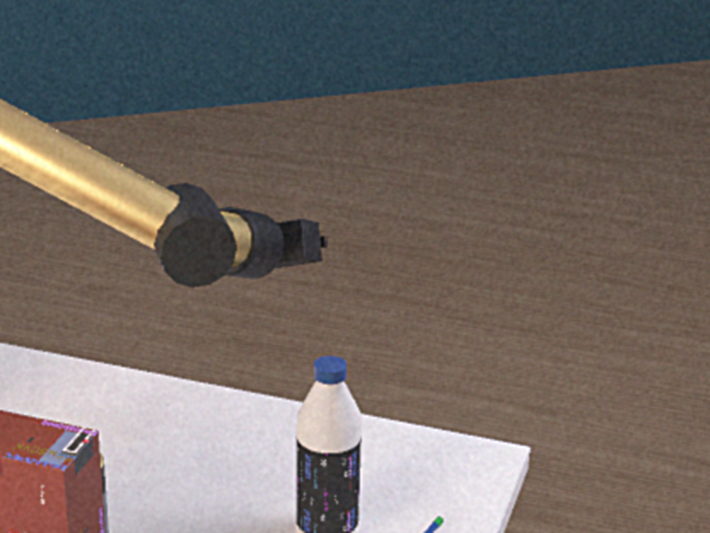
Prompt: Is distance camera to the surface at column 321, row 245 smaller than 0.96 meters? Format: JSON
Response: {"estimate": false}

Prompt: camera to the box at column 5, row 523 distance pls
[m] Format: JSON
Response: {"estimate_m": 1.20}

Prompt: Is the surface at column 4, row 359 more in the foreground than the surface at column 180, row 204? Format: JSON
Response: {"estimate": false}

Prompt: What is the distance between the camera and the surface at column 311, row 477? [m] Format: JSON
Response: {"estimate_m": 1.35}

